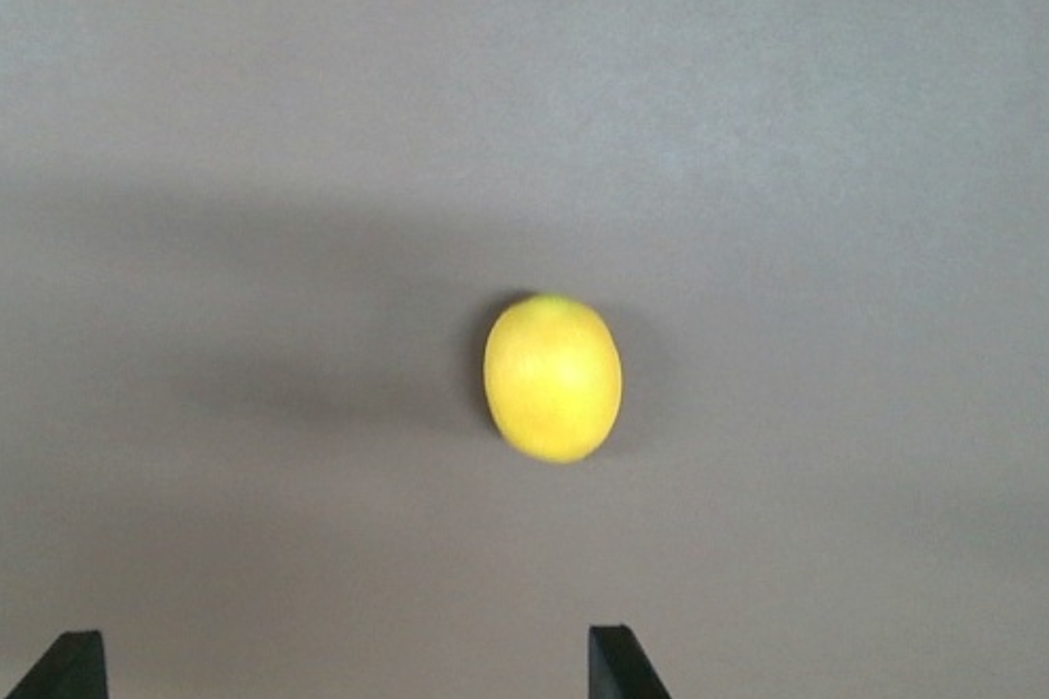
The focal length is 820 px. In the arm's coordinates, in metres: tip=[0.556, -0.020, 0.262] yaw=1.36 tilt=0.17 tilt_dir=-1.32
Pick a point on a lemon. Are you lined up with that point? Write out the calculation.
Lemon: pixel (554, 380)
Spot straight below the gripper: (457, 359)
Offset right in the image ~ 0.047 m
Offset up in the image ~ 0.002 m
Image right, in the arm's axes = (cos(yaw), sin(yaw)) = (cos(1.36), sin(1.36)) = (0.209, 0.978)
Image up, in the arm's axes = (-sin(yaw), cos(yaw)) = (-0.978, 0.209)
Move = offset right * image right + offset up * image up = 0.047 * (0.209, 0.978) + 0.002 * (-0.978, 0.209) = (0.008, 0.046) m
Target = tip + move = (0.556, -0.020) + (0.008, 0.046) = (0.564, 0.026) m
Distance to move = sqrt(0.008**2 + 0.046**2) = 0.047 m
Lined up (within 0.02 m)? 0.047 >= 0.02, so no
